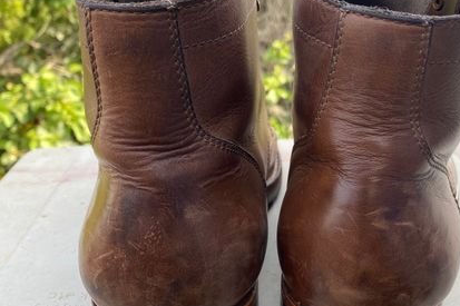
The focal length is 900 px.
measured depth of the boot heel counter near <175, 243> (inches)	14.5
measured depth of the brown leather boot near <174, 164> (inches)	14.5
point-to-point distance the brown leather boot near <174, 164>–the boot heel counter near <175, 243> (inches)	1.3
